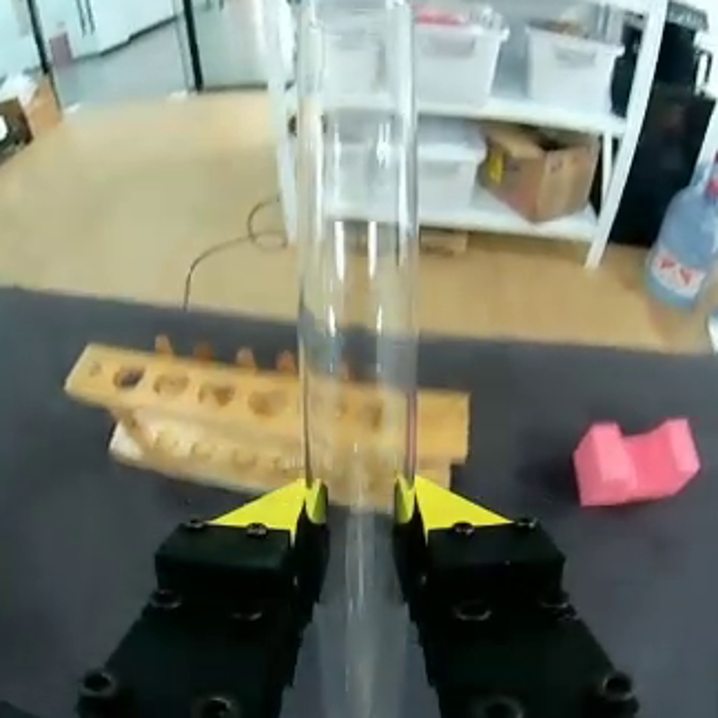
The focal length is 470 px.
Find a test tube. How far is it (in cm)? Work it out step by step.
Position in the image: (355, 156)
Opposite edges: (304, 386), (415, 384)
Apparent span = √((415 - 304)² + (386 - 384)²) = 111 px
Real span ≈ 2.3 cm
Distance = focal length × real span / apparent span = 470 × 2.3 / 111 = 9.7 cm
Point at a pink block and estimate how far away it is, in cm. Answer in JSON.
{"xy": [648, 466], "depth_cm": 27.1}
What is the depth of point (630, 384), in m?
0.348
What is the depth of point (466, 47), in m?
1.117
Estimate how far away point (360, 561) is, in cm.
9.1
